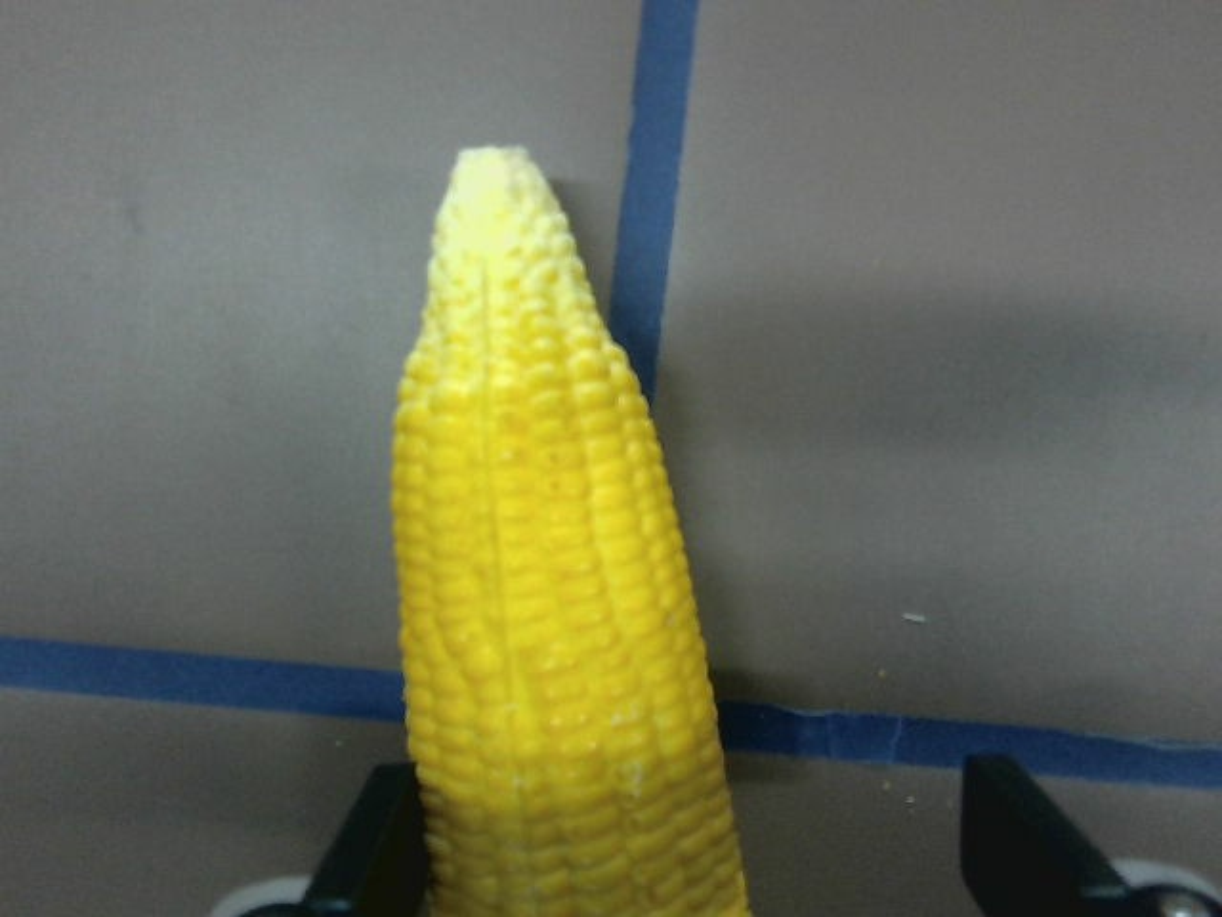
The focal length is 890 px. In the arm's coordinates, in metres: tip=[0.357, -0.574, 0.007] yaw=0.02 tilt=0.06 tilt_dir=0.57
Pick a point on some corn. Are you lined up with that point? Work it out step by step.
Corn: at (562, 721)
Spot straight below the gripper: (685, 779)
Error right in the image: about -0.021 m
Error up in the image: about 0.024 m
Image right, in the arm's axes = (cos(yaw), sin(yaw)) = (cos(0.02), sin(0.02)) = (1.000, 0.020)
Image up, in the arm's axes = (-sin(yaw), cos(yaw)) = (-0.020, 1.000)
Move = error right * image right + error up * image up = -0.021 * (1.000, 0.020) + 0.024 * (-0.020, 1.000) = (-0.021, 0.024) m
Goal = tip + move = (0.357, -0.574) + (-0.021, 0.024) = (0.336, -0.550) m
Length of the move = sqrt((-0.021)^2 + 0.024^2) = 0.032 m
Lined up (within 0.02 m)? 0.032 >= 0.02, so no
